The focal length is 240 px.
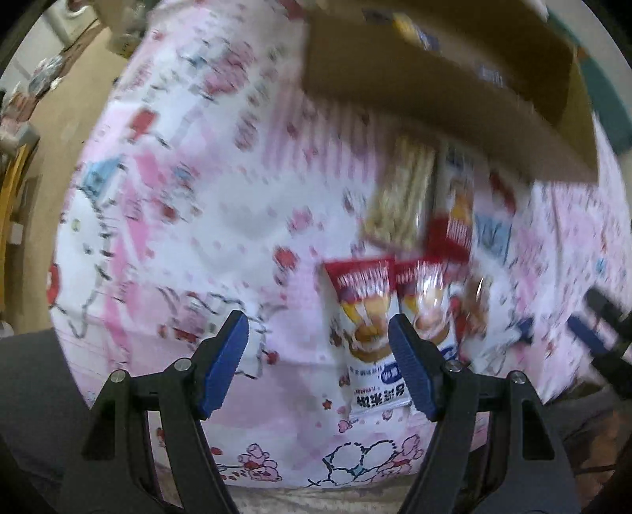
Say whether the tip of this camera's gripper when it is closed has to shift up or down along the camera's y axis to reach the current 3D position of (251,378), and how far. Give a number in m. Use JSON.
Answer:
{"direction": "down", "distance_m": 0.039}

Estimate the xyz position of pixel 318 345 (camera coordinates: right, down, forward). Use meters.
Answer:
(0.001, 0.054, 0.138)

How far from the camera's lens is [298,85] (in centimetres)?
16.1

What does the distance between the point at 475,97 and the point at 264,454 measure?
265 mm

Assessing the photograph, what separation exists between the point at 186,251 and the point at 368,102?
169 millimetres

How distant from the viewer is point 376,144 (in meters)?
0.166

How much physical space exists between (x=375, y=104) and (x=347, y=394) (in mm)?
206

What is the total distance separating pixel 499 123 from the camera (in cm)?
11.6

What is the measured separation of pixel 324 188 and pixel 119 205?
5.73 inches

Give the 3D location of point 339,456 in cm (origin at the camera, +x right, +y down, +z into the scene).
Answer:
(1.5, 14.3, 12.7)

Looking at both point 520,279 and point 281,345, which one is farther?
point 520,279

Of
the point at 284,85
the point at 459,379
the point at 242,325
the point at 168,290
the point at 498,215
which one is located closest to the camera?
the point at 459,379

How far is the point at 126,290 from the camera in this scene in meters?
0.123

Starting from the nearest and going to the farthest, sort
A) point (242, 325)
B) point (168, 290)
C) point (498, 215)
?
point (242, 325)
point (168, 290)
point (498, 215)

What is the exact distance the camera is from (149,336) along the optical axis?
12.0cm

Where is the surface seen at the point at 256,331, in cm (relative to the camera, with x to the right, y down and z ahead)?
(-3.6, 4.5, 13.4)

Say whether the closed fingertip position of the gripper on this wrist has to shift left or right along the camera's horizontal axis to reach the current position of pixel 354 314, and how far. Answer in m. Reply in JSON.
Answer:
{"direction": "right", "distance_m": 0.021}

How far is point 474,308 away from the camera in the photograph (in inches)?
6.30

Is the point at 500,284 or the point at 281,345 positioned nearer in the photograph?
the point at 281,345

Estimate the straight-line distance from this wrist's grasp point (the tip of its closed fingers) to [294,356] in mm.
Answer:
29

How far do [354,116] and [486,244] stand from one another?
0.495ft

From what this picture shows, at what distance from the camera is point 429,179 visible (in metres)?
0.155

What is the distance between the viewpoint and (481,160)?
7.27 inches

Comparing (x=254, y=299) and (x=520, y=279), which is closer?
(x=254, y=299)

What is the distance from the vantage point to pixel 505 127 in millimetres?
117

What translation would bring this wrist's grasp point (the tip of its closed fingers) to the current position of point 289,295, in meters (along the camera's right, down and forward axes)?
(-0.016, -0.011, 0.011)

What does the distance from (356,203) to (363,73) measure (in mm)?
87
